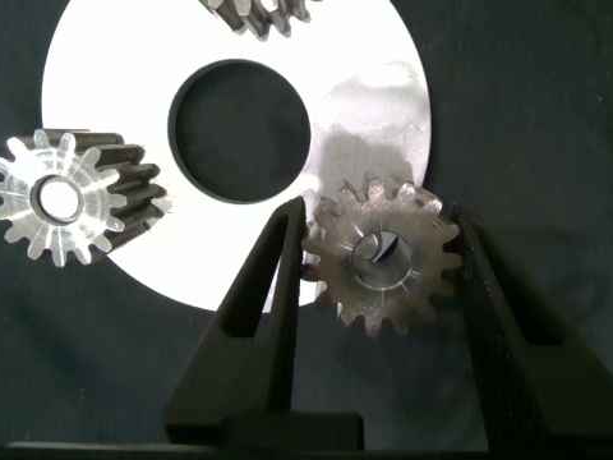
In the real scene, the small gear at (387, 256) and point (336, 252) are separated by 2 centimetres, point to point.
In the real scene, the disc at (354, 115) and point (579, 314) are separated by 13 centimetres, point to point.
In the real scene, point (22, 344) and point (328, 272) are separated by 15 centimetres, point to point.
In the real scene, point (350, 152) and point (279, 189) are separated by 3 centimetres, point to point.
The camera's distance to the disc at (354, 115) is greater than its distance to the small gear at (387, 256) by 3 centimetres.
